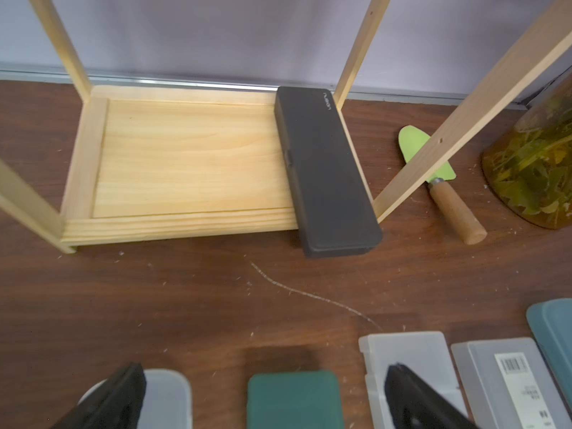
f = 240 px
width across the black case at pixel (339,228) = 7.4 centimetres
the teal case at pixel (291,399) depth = 17.5 centimetres
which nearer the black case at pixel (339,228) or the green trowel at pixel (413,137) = The black case
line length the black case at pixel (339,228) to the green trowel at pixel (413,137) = 23.0 centimetres
